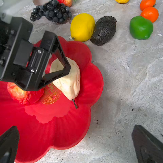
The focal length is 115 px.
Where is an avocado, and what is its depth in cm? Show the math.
Location: (103, 30)
Endpoints: (94, 27), (114, 34)
Apparent size = sqrt((114 - 94)^2 + (34 - 27)^2) = 21 px
Physical size ≈ 5.6 cm
Depth = focal length * physical size / apparent size = 115 * 5.6 / 21 = 30.7 cm
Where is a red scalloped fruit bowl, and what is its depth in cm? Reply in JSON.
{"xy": [48, 133], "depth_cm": 22.6}
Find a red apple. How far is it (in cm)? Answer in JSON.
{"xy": [24, 96], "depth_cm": 22.6}
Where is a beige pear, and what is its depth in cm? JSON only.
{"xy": [70, 80], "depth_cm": 22.8}
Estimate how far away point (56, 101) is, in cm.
26.7
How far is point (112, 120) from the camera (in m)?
0.230
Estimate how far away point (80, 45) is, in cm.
27.8
